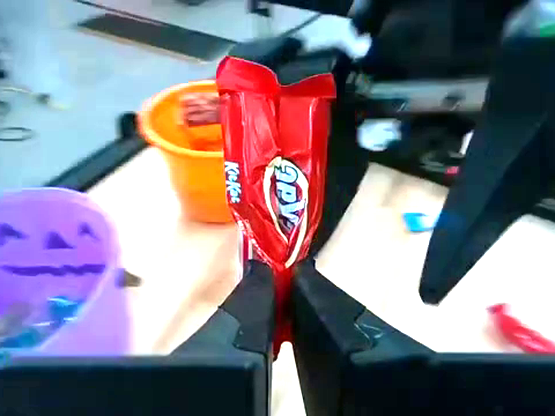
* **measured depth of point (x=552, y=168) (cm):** 12.8
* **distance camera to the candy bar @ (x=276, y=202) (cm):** 10.8
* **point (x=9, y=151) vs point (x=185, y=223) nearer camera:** point (x=185, y=223)
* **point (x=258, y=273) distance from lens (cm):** 9.6
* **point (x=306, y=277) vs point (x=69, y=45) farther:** point (x=69, y=45)
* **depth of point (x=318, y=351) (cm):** 7.1
